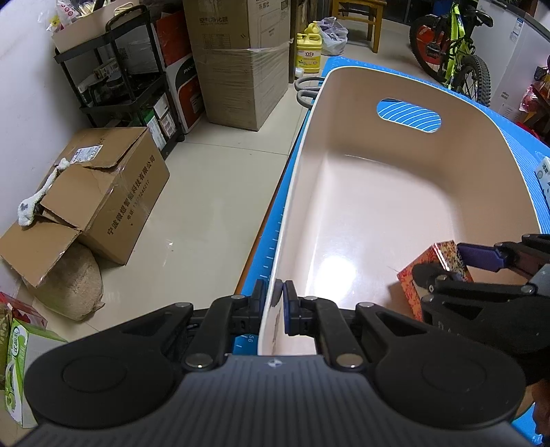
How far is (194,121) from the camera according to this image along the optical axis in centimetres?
100.2

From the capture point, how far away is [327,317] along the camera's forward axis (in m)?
0.087

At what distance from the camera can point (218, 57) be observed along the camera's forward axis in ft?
2.413

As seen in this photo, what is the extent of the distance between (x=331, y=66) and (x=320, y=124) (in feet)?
1.032

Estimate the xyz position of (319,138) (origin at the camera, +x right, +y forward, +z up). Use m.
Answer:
(0.044, 0.242, 0.085)

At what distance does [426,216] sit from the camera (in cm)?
26.3

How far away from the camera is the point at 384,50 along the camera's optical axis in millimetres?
1505

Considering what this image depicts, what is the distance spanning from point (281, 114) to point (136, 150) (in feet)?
2.082

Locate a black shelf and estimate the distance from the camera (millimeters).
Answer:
(113, 78), 638 millimeters

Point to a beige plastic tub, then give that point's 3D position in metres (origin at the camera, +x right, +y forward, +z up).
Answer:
[395, 192], at (0.142, 0.279, 0.037)

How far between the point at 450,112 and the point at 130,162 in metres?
0.759

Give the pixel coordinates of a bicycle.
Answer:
[453, 51]

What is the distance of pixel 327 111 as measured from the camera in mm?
238

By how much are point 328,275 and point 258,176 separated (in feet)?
2.264

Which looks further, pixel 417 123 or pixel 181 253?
pixel 181 253

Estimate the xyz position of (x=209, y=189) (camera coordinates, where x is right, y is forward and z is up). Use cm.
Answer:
(-22.6, 85.2, 11.6)

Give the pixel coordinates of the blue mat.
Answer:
[275, 241]

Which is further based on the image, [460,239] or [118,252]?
[118,252]

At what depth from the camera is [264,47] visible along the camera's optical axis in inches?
29.09

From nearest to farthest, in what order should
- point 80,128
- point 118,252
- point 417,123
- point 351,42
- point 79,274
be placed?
point 417,123 < point 79,274 < point 118,252 < point 80,128 < point 351,42

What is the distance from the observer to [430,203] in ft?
0.892
